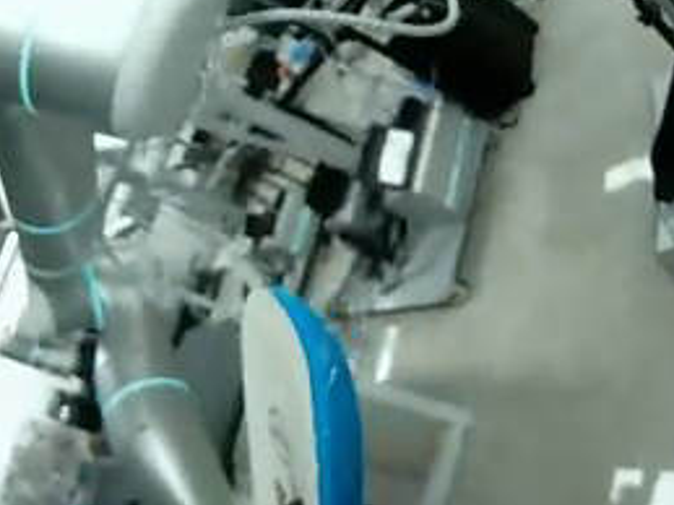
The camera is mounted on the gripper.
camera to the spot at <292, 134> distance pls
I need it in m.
Looks like 2.2m.
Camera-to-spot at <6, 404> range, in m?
Approximately 4.5m.
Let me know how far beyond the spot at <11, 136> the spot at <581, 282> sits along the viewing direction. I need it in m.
The gap is 1.1m.
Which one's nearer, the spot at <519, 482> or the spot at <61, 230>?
The spot at <61, 230>, by the look of it.
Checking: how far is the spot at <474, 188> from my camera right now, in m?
Depth: 2.1m.
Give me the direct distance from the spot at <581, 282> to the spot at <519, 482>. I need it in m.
About 0.6m, straight-line.
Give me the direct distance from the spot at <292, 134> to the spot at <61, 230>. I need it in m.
Best guess: 1.8m.
